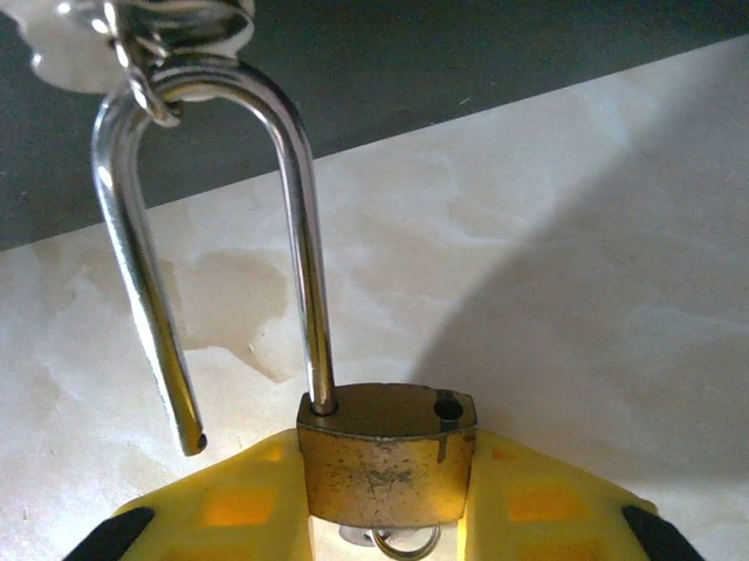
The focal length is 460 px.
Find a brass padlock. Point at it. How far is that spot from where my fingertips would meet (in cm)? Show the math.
Where the fingertips would meet: at (377, 459), depth ≈ 9.3 cm
Brass padlock: at (386, 458), depth ≈ 7.9 cm
Ahead = object depth - fingertip depth = 7.9 - 9.3 = -1.4 cm
Right of the fingertips ≈ 0.1 cm
Down from the fingertips ≈ -0.6 cm
Distance = sqrt(ahead^2 + right^2 + down^2) = sqrt((-1.4)^2 + 0.1^2 + (-0.6)^2) = 1.5 cm
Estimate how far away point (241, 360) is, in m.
0.108
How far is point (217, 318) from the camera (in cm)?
10.9
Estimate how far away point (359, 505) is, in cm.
8.2
